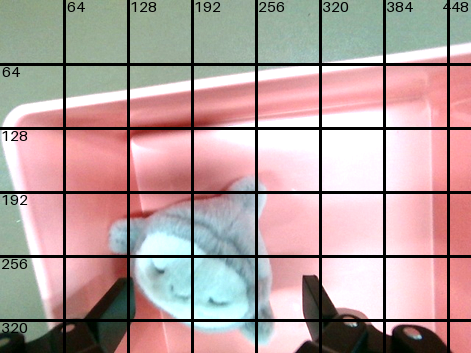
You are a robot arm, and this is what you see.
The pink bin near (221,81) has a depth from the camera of 11 cm.
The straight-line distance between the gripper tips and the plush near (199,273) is 2 cm.
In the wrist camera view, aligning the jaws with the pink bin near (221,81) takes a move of 0 cm to the right and 10 cm up.
